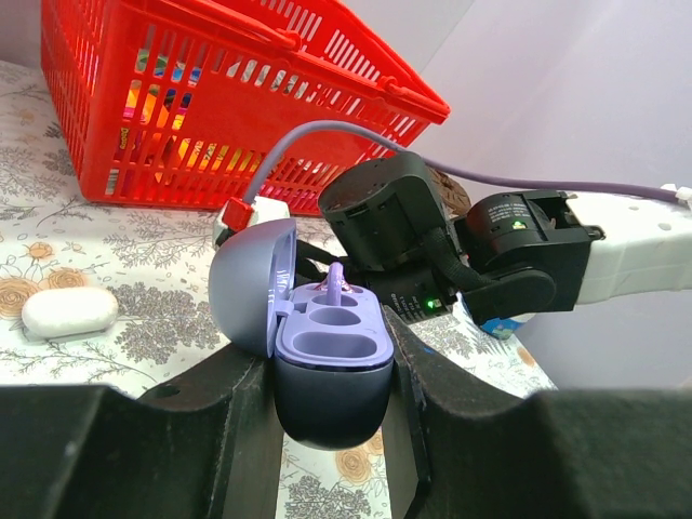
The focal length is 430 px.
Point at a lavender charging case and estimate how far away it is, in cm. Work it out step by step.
Position in the image: (340, 416)
Opposite edges: (244, 230), (375, 432)
Apparent size = √((375 − 244)² + (432 − 230)²) = 241 px
Real size ≈ 5.5 cm
Depth = focal length × real size / apparent size = 430 × 5.5 / 241 = 9.8 cm
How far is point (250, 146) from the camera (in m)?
0.468
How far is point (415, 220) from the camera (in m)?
0.263
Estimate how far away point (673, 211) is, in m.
0.264
